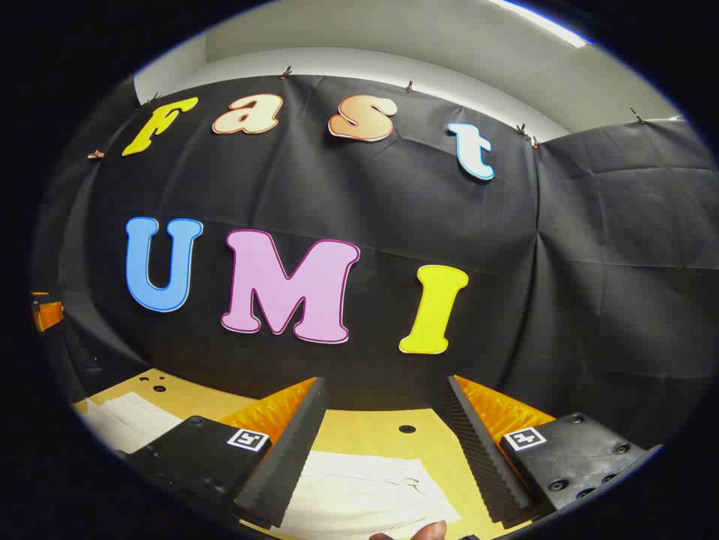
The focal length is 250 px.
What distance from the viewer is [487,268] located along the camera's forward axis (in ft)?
2.961

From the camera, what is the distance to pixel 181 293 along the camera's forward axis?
2.156 ft

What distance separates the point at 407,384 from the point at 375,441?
36.4 cm

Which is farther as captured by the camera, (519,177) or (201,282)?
(519,177)

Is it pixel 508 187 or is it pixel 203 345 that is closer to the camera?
pixel 203 345

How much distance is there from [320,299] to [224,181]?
59.8 centimetres

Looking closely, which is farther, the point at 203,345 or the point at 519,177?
the point at 519,177

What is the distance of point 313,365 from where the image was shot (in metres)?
0.793

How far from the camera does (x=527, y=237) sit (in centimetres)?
91.8

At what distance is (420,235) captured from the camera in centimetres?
87.6

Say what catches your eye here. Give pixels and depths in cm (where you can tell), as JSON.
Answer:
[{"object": "wooden table", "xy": [384, 431], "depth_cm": 61.8}, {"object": "black cloth wall", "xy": [579, 262]}, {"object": "white trousers", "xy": [362, 491]}]

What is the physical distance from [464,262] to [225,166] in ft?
3.349

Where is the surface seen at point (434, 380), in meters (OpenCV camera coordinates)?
(0.317, 0.548, 0.910)

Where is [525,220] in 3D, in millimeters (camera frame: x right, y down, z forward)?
(790, -279, 939)

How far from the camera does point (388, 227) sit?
86.0cm

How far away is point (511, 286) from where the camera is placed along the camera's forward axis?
896 mm

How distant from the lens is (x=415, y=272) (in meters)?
0.864

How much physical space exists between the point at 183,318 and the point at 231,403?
1.268 feet
